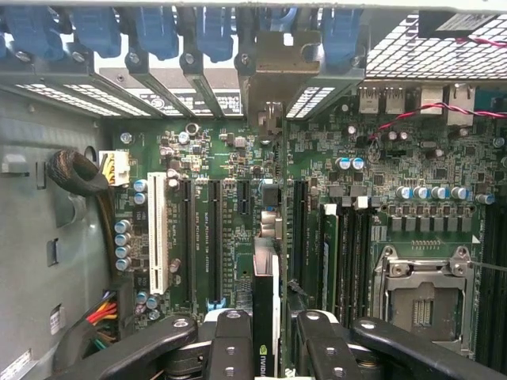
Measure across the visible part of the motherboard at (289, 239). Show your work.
True size: about 27.2 cm
Edges: (116, 250), (484, 228)
Size in the image = sqrt((484 - 116)^2 + (250 - 228)^2) = 369 px
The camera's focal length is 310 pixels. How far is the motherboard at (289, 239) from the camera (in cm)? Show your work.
Distance = focal length * true size / size in the image = 310 * 27.2 / 369 = 22.9 cm
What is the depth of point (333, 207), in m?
0.210
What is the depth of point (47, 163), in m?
0.165
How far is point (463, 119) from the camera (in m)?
0.194
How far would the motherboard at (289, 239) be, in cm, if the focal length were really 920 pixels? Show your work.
Distance = focal length * true size / size in the image = 920 * 27.2 / 369 = 67.8 cm
